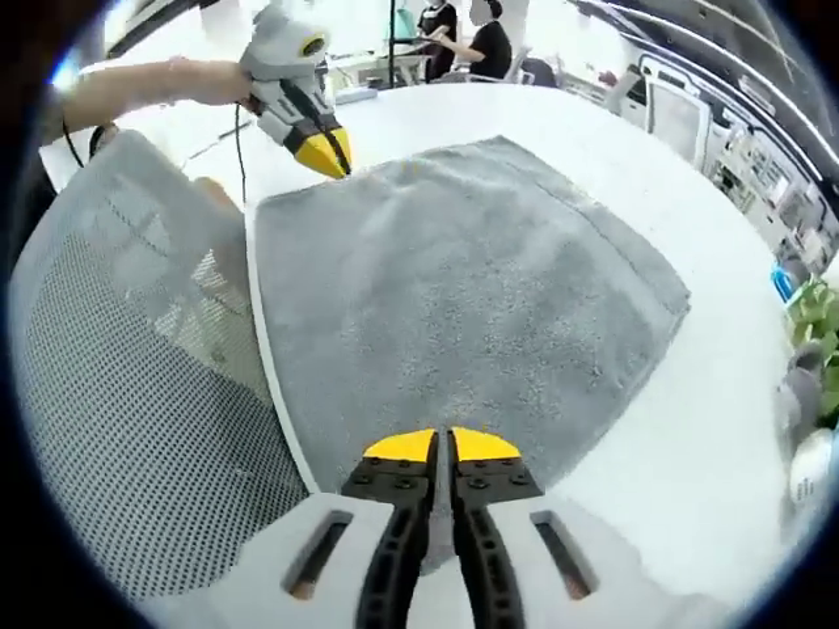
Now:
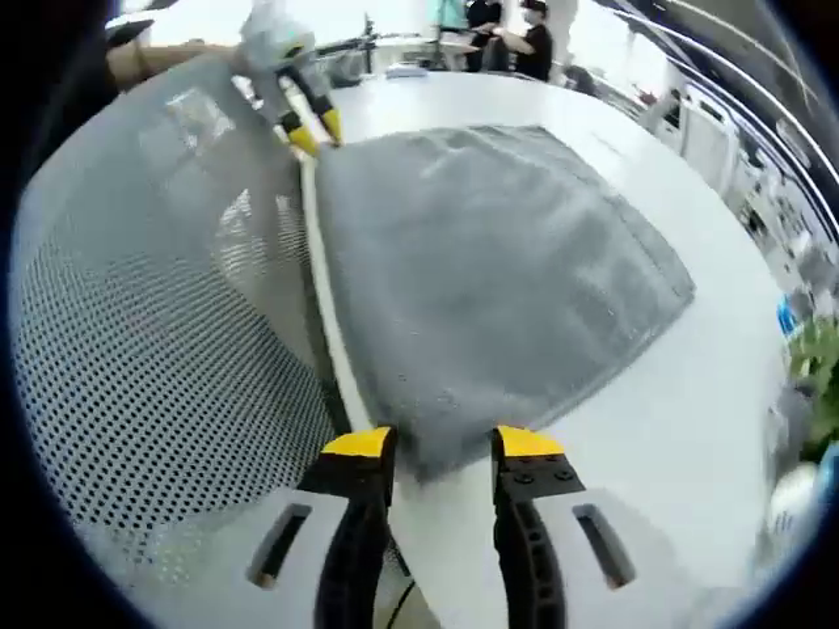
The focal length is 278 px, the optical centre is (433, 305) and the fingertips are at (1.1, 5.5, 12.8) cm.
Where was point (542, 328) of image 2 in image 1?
[524, 396]
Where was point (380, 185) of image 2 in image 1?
[321, 248]
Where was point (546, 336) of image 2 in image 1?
[529, 403]
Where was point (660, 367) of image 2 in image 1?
[662, 396]
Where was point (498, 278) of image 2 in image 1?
[468, 345]
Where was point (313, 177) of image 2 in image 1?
[254, 245]
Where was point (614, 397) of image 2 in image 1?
[619, 439]
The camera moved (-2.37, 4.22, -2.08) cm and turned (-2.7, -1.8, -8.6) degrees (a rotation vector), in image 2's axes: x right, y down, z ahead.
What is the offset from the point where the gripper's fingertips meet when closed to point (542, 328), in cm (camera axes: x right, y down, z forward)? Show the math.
Match in image 1: (524, 396)
Lens distortion: too large to triangulate
Depth ≈ 17.7 cm
Right of the camera ≈ 7.3 cm
Down from the camera ≈ 1.5 cm
From the fingertips = (right, down, depth) - fingertips = (7.3, 1.5, 17.7) - (1.1, 5.5, 12.8) = (6.2, -4.0, 4.9) cm
Would the fingertips close on that exact spot? no
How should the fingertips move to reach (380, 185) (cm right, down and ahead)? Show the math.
Match in image 1: (321, 248)
Lens distortion: too large to triangulate
Depth ≈ 23.5 cm
Right of the camera ≈ -4.8 cm
Down from the camera ≈ -11.1 cm
From the fingertips = (right, down, depth) - fingertips = (-4.8, -11.1, 23.5) - (1.1, 5.5, 12.8) = (-5.9, -16.6, 10.7) cm
Would the fingertips close on that exact spot? no
